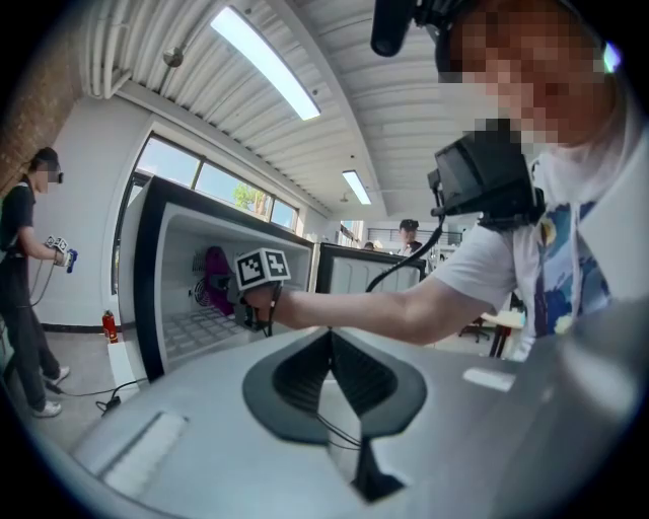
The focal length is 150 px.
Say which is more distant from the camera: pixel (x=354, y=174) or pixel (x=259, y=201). Pixel (x=259, y=201).
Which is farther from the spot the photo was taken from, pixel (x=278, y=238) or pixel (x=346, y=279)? Pixel (x=346, y=279).
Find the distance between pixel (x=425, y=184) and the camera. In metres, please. 2.37 meters.
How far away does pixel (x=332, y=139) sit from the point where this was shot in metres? 1.76 meters.
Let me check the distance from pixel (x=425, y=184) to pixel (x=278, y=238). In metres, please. 3.09 meters.
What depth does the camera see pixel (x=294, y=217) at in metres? 3.80 meters.
